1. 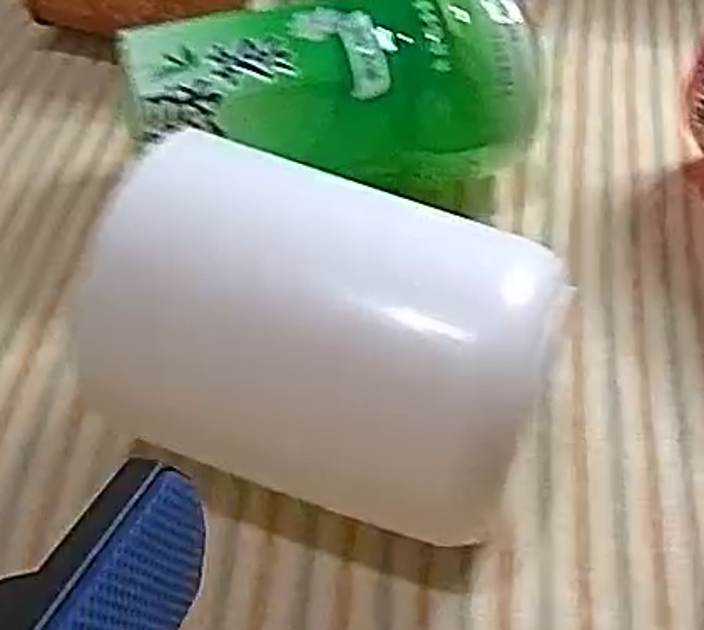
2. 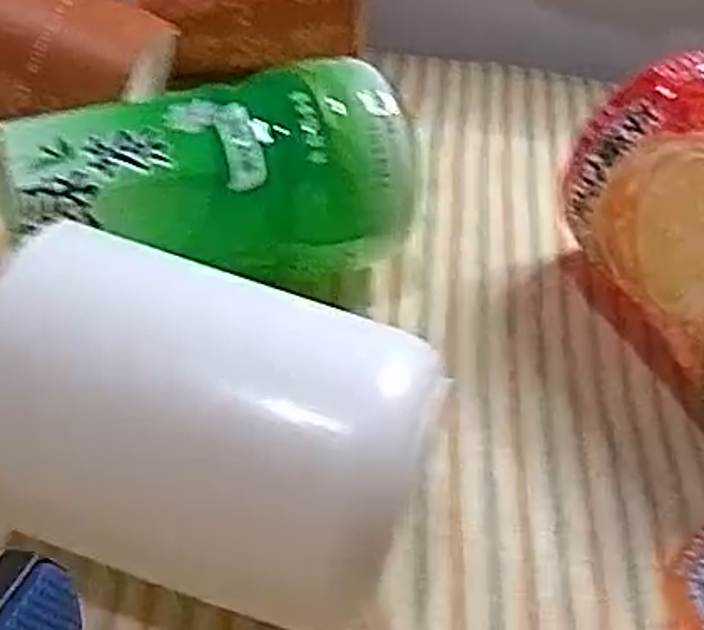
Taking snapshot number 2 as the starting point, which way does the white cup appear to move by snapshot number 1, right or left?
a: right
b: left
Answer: a: right
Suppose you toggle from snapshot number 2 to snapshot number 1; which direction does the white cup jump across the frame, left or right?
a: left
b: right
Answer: b: right
